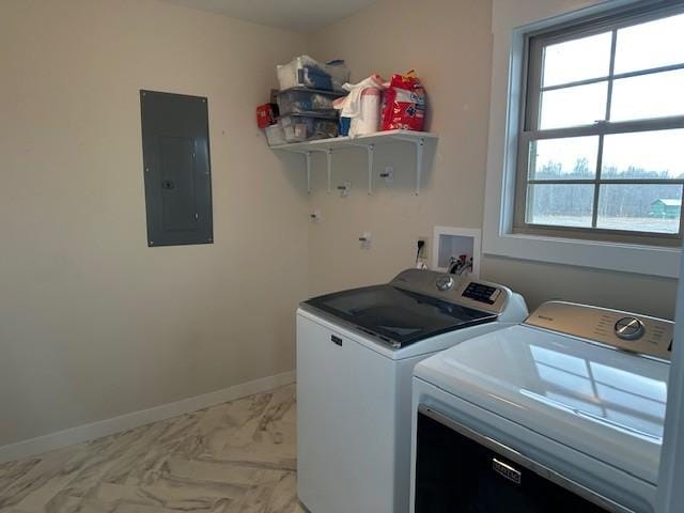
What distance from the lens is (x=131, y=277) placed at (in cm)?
256

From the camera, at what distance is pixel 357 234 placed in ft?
8.86

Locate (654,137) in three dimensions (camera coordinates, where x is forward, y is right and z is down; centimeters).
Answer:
(153, 104, -40)

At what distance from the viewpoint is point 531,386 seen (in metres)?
1.10

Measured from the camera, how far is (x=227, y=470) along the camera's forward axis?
2266 millimetres

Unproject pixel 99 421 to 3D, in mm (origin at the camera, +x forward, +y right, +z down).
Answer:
(2562, -1351, 921)

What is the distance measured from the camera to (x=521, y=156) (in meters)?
1.90

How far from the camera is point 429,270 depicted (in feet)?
6.66

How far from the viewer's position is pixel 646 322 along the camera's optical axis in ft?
4.42

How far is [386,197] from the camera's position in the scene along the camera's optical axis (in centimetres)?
247

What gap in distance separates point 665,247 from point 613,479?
945 millimetres

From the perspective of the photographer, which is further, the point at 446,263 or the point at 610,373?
the point at 446,263

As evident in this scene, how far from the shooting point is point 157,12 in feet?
8.05

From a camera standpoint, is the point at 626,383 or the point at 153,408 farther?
the point at 153,408

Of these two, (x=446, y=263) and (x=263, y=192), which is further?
(x=263, y=192)

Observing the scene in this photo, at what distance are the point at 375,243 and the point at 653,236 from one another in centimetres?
134

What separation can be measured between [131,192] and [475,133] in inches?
70.7

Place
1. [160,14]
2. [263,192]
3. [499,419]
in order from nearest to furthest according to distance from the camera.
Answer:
[499,419], [160,14], [263,192]

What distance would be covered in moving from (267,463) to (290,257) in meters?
1.32

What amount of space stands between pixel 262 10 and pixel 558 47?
5.26 feet

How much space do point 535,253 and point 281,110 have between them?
1590 mm

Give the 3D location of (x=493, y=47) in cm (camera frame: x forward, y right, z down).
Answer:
(186, 61, -85)

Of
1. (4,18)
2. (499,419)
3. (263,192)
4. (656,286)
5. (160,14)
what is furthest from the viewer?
(263,192)
